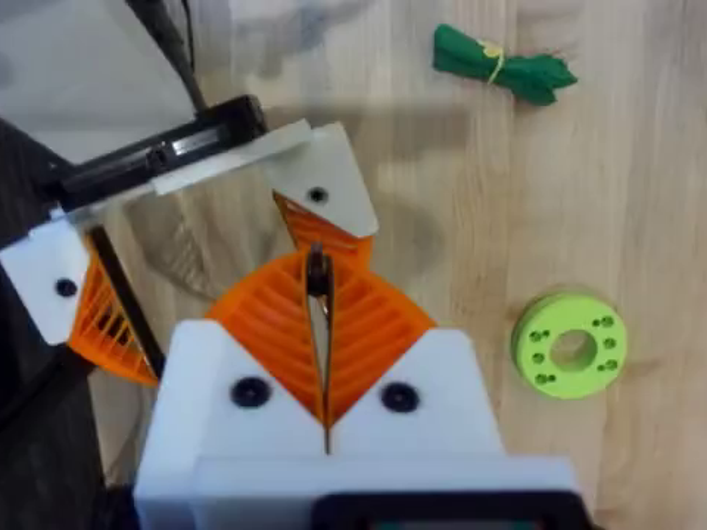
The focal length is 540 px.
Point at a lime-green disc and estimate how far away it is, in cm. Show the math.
Position in the image: (567, 311)
Endpoints: (511, 345), (626, 345)
Apparent span = 626 - 511 = 115 px
Physical span: about 9.1 cm
Depth = focal length * physical span / apparent span = 540 * 9.1 / 115 = 42.7 cm
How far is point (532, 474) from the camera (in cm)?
10.7
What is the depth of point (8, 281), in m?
1.39
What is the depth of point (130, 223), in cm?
43.1
